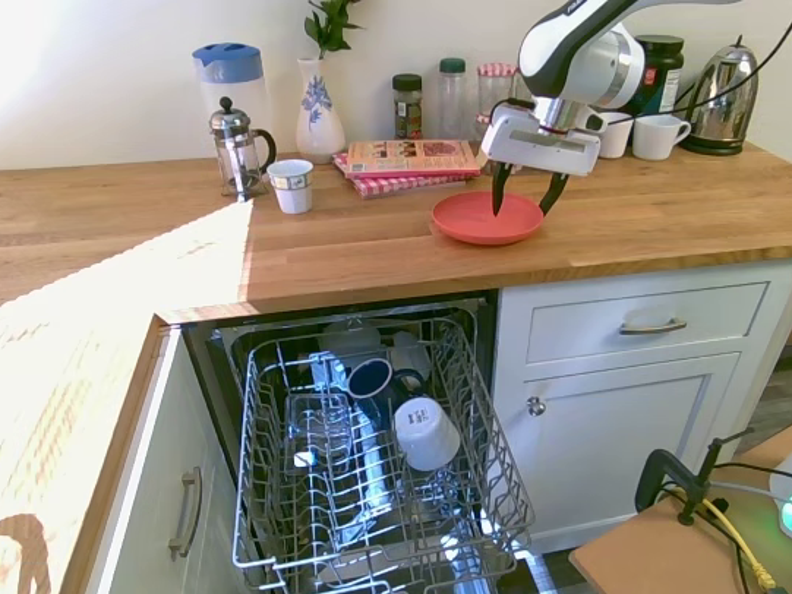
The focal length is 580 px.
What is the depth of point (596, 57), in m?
0.76
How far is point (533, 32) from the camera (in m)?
0.76
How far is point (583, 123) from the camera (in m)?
0.92
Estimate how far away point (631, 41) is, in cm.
78.7
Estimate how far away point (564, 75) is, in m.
0.76
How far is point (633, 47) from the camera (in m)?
0.78
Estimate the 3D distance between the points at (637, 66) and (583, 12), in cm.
13.4
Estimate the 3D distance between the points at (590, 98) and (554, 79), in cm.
7.7
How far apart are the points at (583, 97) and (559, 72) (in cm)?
6.6
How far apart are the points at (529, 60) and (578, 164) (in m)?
0.26
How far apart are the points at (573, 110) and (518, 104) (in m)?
0.08
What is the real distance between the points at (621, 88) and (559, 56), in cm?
11.6
